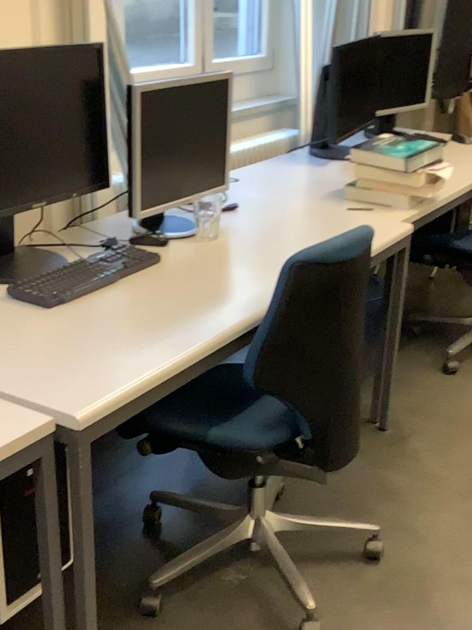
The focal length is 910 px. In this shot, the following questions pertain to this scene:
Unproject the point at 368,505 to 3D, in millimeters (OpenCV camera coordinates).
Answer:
(394, 568, 2674)

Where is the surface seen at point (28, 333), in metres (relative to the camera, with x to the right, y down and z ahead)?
(-0.44, 0.04, 1.94)

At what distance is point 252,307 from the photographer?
2076 millimetres

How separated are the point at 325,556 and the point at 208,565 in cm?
31

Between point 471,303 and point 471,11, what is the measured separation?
1.38 meters

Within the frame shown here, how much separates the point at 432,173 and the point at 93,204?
1344mm

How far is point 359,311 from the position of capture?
2.04m

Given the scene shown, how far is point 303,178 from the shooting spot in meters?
3.36

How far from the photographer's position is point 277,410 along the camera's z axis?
2245 mm

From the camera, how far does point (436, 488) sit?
277cm

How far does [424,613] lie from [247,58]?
128 inches

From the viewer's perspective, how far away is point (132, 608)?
2.19m

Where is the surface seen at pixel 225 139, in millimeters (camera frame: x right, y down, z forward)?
(-31, -578, 3064)

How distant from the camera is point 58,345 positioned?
1.88m

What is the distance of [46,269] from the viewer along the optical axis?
2.23 metres

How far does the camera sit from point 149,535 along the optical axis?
240 centimetres
